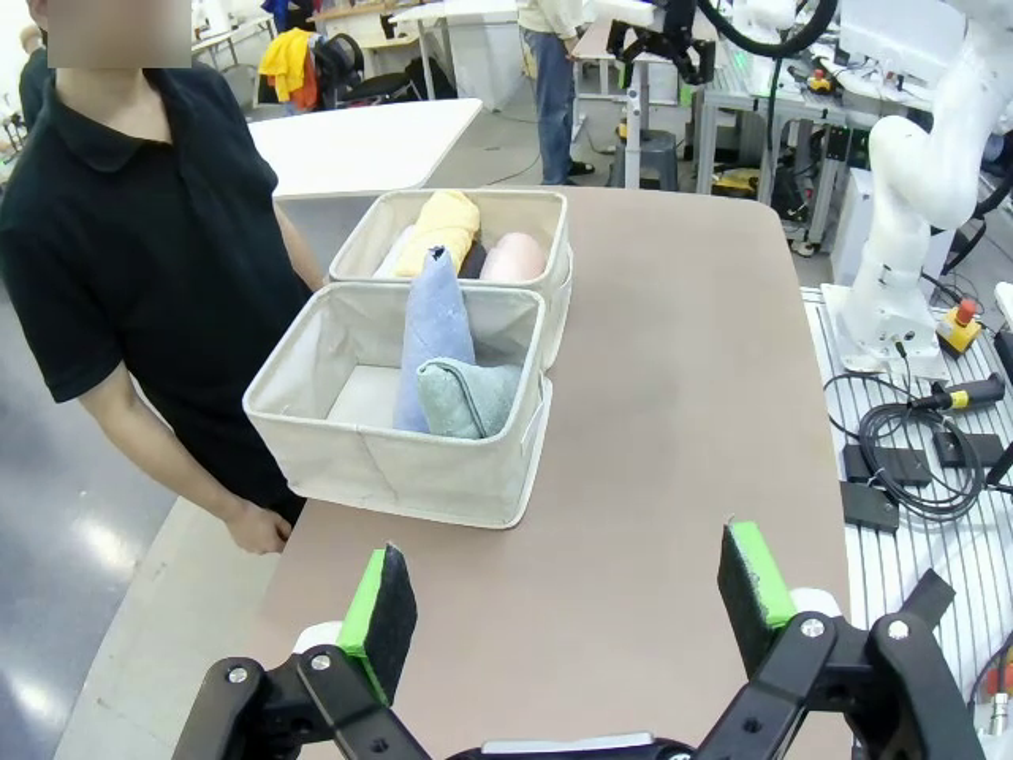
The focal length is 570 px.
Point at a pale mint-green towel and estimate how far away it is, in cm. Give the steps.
Pixel: (466, 399)
Edges: (461, 438), (470, 364)
Span in the image = √((470 - 461)² + (438 - 364)²) = 75 px
True span ≈ 6.5 cm
Distance = focal length · true span / span in the image = 570 · 6.5 / 75 = 49.4 cm
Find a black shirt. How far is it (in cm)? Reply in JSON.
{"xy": [146, 262], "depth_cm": 53.5}
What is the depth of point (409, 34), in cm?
336.1
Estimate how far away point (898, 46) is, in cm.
157.6
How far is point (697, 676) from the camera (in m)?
0.45
